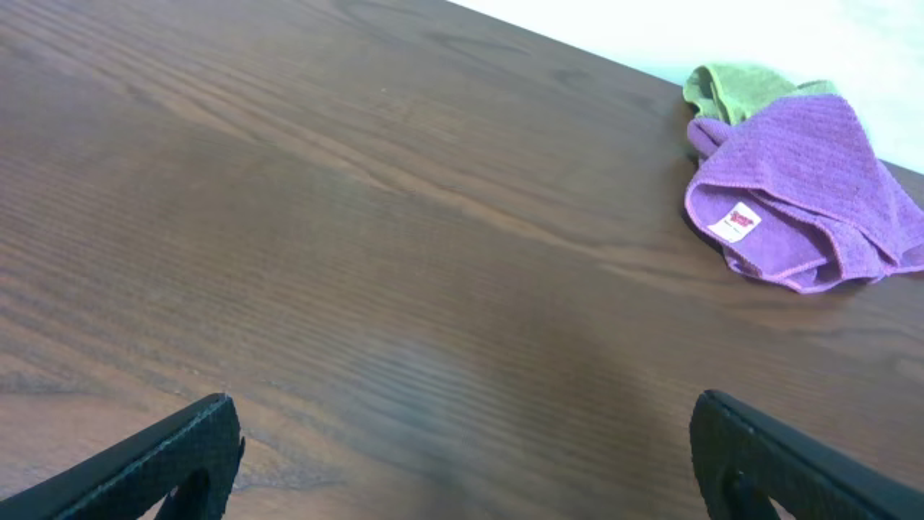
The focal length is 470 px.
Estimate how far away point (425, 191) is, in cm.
32.5
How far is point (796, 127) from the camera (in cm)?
36.6
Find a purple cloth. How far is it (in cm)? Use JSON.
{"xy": [790, 163], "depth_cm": 35.2}
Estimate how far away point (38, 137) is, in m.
0.273
